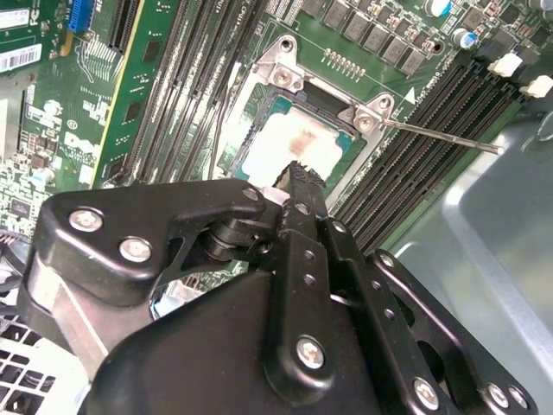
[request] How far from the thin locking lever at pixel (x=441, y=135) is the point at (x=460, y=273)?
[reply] Estimated: 0.07m.
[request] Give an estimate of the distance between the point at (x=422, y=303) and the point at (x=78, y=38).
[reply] Straight line: 0.18m.
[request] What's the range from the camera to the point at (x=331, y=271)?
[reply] Maybe 0.11m.
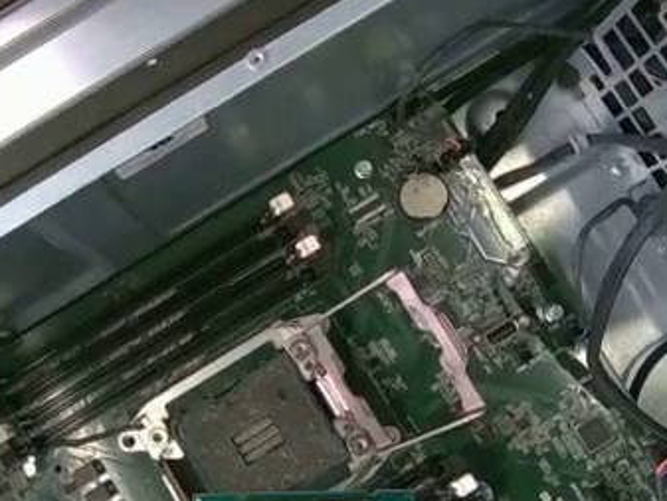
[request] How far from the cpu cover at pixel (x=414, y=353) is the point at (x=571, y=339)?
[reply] Estimated: 0.07m.
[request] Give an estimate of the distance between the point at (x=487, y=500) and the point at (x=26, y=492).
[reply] Straight line: 0.19m.
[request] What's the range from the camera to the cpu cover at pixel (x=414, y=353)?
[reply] Maybe 0.33m.
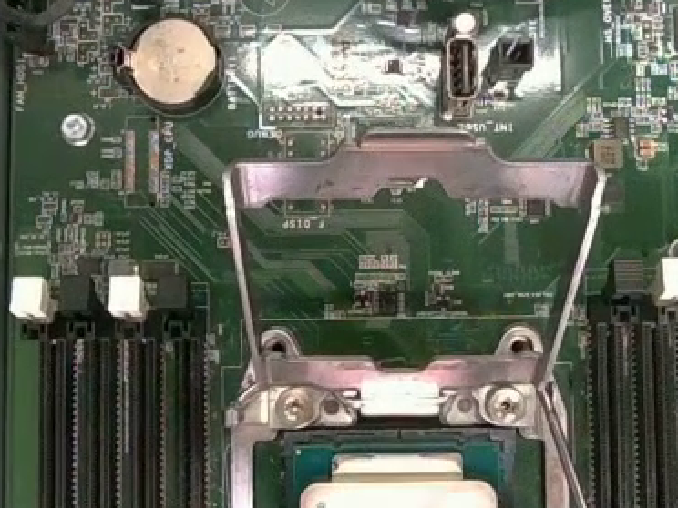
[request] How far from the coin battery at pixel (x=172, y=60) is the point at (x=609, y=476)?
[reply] Estimated: 0.14m.
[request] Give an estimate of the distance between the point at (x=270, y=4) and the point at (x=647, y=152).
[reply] Straight line: 0.09m.
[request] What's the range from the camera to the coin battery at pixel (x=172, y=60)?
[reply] Maybe 0.17m.
